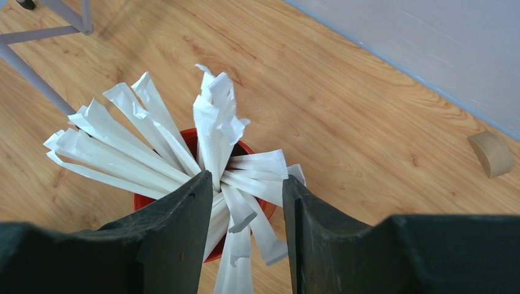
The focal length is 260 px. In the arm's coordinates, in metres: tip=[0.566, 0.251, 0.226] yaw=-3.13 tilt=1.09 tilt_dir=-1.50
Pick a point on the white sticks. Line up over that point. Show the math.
White sticks: pixel (214, 122)
Where the gripper would land: (253, 180)
Gap right in the image ≈ -0.015 m
Gap up in the image ≈ 0.028 m
Image right, in the arm's axes = (cos(yaw), sin(yaw)) = (cos(-3.13), sin(-3.13)) = (-1.000, -0.012)
Image up, in the arm's axes = (-sin(yaw), cos(yaw)) = (0.012, -1.000)
Move = gap right × image right + gap up × image up = -0.015 × (-1.000, -0.012) + 0.028 × (0.012, -1.000) = (0.015, -0.028) m
Target = tip + move = (0.566, 0.251) + (0.015, -0.028) = (0.581, 0.223) m
Distance to move = √(0.015² + (-0.028)²) = 0.032 m
Already lined up (within 0.02 m)? 0.032 ≥ 0.02, so no
